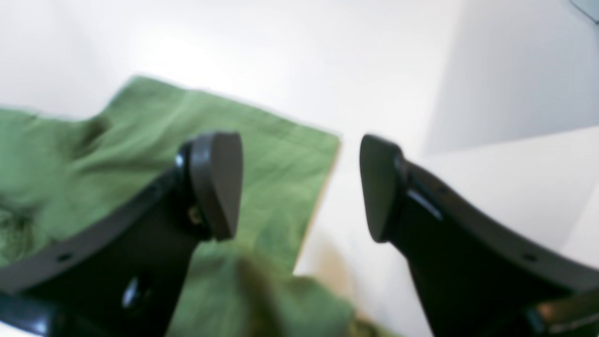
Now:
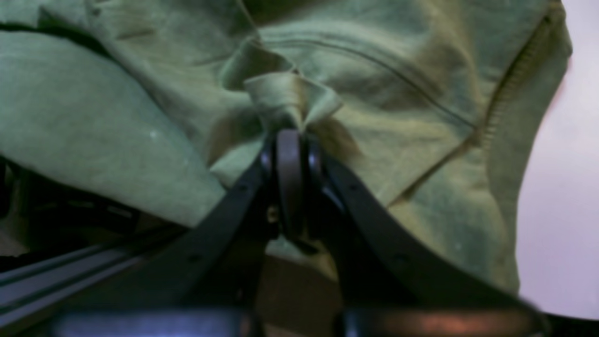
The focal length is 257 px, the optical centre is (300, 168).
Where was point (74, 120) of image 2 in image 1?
out of view
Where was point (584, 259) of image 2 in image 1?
out of view
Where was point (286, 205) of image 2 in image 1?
moved
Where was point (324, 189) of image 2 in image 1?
on the gripper
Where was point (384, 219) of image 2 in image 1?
on the gripper
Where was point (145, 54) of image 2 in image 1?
out of view
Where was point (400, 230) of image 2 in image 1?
on the gripper
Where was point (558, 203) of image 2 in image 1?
out of view
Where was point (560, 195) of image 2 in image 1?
out of view
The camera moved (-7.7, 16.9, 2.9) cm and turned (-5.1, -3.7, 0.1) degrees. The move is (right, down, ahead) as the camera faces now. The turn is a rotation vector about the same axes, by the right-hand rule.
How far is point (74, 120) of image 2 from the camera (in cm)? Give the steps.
Match in image 1: out of view, so can't triangulate
Depth by eye ≈ 14.9 cm
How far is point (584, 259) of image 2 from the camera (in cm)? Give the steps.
Match in image 1: out of view, so can't triangulate
Depth by eye ≈ 13.8 cm
